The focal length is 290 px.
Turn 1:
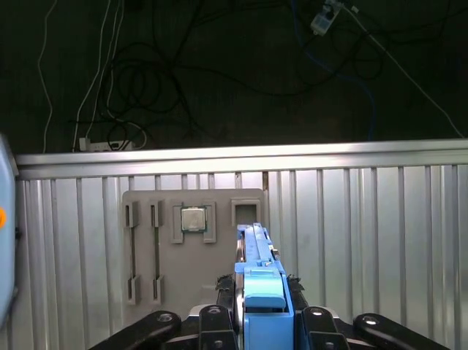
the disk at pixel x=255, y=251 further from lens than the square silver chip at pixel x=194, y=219 No.
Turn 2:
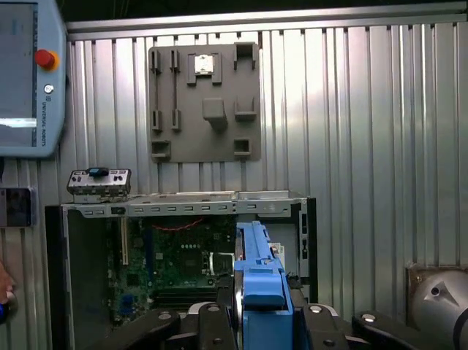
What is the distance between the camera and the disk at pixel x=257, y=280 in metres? 0.126 m.
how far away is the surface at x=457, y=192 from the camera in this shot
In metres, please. 0.535 m.
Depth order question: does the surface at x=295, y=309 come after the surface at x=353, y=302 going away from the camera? No.
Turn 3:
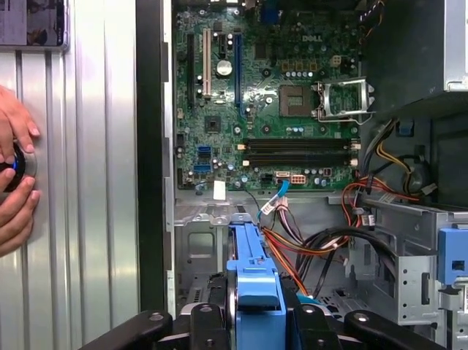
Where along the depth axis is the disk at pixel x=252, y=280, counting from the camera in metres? 0.125 m.
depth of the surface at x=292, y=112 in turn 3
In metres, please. 0.382 m.
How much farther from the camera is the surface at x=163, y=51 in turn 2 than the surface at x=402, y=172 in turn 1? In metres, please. 0.110 m.
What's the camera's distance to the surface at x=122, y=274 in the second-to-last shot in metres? 0.538 m.
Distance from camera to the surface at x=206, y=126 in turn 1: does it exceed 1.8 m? No.
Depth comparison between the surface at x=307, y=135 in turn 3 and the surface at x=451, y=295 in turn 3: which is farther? The surface at x=307, y=135 in turn 3.
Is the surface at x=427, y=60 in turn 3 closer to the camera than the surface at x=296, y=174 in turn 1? Yes.
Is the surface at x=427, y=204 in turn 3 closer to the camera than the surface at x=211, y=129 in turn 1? Yes.
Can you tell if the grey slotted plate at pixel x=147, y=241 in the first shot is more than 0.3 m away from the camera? Yes.
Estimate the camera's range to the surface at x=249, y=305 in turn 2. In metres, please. 0.119 m.
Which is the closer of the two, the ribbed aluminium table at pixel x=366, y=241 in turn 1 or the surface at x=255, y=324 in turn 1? The surface at x=255, y=324 in turn 1.
